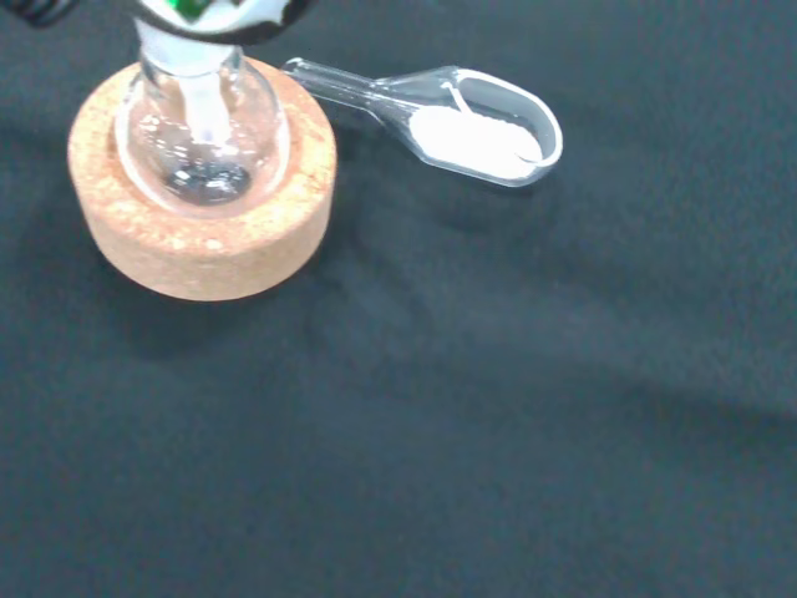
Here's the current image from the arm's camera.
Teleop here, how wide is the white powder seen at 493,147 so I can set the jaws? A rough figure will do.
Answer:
21 mm
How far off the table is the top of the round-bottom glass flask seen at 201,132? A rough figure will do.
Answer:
72 mm
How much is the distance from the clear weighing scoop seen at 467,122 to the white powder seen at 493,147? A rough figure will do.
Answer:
13 mm
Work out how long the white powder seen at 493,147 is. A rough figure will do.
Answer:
48 mm
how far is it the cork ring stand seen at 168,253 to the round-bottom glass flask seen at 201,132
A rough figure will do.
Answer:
35 mm
